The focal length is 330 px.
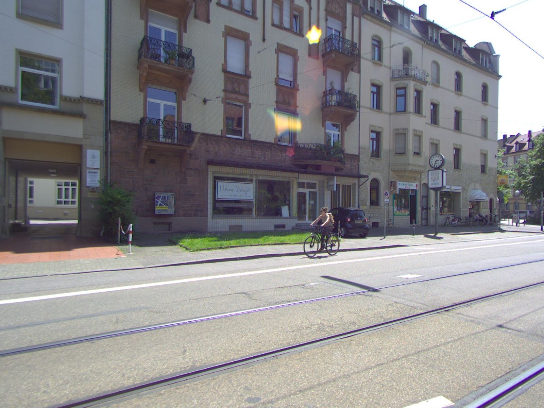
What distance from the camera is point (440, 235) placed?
1991cm

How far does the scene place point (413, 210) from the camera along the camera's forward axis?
27.8 meters

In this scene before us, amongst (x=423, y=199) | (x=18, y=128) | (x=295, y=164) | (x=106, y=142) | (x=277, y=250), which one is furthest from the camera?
(x=423, y=199)

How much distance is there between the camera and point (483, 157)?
3463 centimetres

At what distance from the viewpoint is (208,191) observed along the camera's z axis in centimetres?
1795

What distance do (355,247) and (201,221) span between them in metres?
8.15

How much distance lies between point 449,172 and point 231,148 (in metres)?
22.5

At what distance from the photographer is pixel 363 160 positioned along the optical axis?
24526mm

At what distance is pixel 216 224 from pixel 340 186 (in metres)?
9.82

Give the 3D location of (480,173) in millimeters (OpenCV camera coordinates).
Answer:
(21352, -3001, 34175)

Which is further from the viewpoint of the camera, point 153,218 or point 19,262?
point 153,218

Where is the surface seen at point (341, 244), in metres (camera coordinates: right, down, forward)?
(2.54, 1.43, 12.28)

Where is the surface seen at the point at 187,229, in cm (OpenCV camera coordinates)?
(-433, 125, 1726)

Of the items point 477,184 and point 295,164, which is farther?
point 477,184

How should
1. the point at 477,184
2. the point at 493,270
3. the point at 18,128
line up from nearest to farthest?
1. the point at 493,270
2. the point at 18,128
3. the point at 477,184

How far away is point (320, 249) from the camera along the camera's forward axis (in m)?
11.3

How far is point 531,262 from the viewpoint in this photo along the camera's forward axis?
9.45 m

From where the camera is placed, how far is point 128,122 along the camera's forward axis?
51.7 feet

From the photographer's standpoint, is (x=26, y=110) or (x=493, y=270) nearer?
(x=493, y=270)

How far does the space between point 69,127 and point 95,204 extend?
326 cm

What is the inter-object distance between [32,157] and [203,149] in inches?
295

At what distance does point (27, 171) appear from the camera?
20799 millimetres

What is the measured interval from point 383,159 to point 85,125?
66.0 ft
